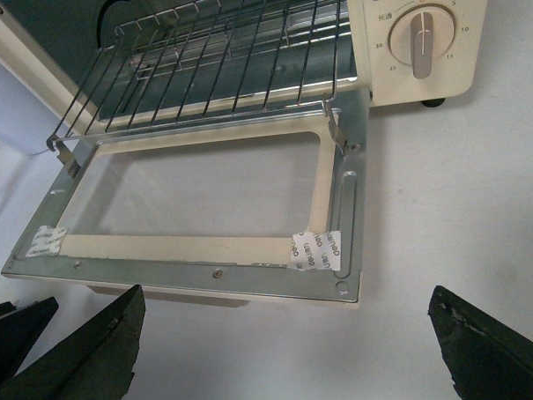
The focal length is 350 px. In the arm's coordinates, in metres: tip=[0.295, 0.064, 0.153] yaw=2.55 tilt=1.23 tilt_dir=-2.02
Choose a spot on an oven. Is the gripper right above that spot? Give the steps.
Oven: pixel (218, 218)
Where the gripper would land: (348, 391)
Error right in the picture ≈ -0.083 m
Error up in the picture ≈ 0.136 m
Picture right, in the arm's axes = (cos(yaw), sin(yaw)) = (cos(2.55), sin(2.55)) = (-0.830, 0.558)
Picture up, in the arm's axes = (-sin(yaw), cos(yaw)) = (-0.558, -0.830)
Move = error right × picture right + error up × picture up = -0.083 × (-0.830, 0.558) + 0.136 × (-0.558, -0.830) = (-0.007, -0.159) m
Goal = tip + move = (0.295, 0.064) + (-0.007, -0.159) = (0.288, -0.095) m
Distance to move = √((-0.007)² + (-0.159)²) = 0.159 m
Lined up (within 0.02 m)? 0.159 ≥ 0.02, so no
